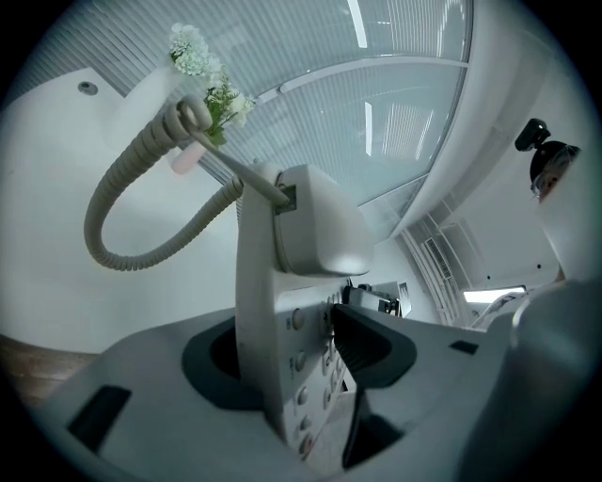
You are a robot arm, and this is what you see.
Estimate the camera's range to the telephone located at x=283, y=311.
Options: 5.3 centimeters | 2.2 centimeters | 3.4 centimeters
5.3 centimeters
Estimate the camera's range to point x=388, y=277.
Options: 275.1 centimeters | 582.4 centimeters | 2610.2 centimeters | 1233.0 centimeters
275.1 centimeters
Estimate the camera's range to point x=400, y=225.
Options: 358.9 centimeters | 530.1 centimeters | 243.0 centimeters | 164.5 centimeters
243.0 centimeters
Estimate the camera's range to point x=246, y=358.
Options: 8.3 centimeters | 4.8 centimeters
4.8 centimeters
Estimate the camera's range to point x=196, y=249.
Options: 32.9 centimeters | 59.9 centimeters
32.9 centimeters
Estimate the camera's range to point x=223, y=255.
Options: 14.5 centimeters | 24.8 centimeters | 42.4 centimeters
42.4 centimeters
What is the true 3D distance from point x=396, y=330 to the telephone located at x=283, y=311?
Options: 8.2 centimeters | 5.0 centimeters
5.0 centimeters
